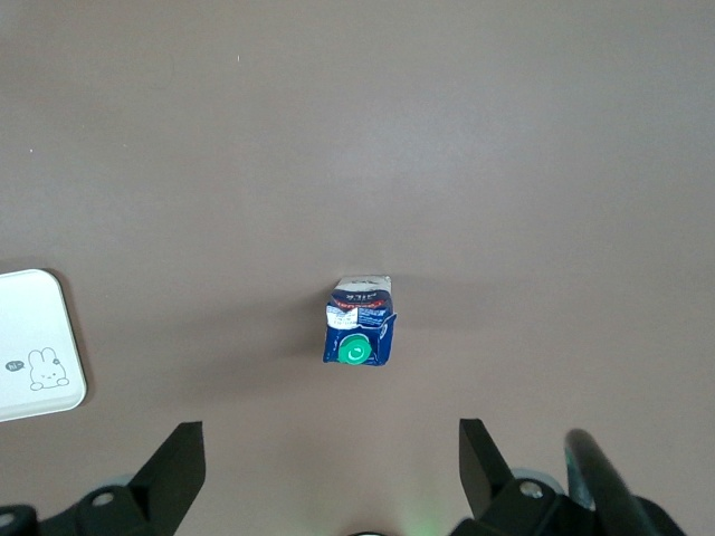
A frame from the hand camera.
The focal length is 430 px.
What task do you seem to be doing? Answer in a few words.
Reaching for a small carton
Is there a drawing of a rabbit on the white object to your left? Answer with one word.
Yes
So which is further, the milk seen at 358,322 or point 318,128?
Point 318,128
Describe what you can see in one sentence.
A small blue and white carton with a green cap sits on a plain greyish-brown surface, with part of a white item bearing a rabbit drawing at the left and black gripper parts along the bottom edge.
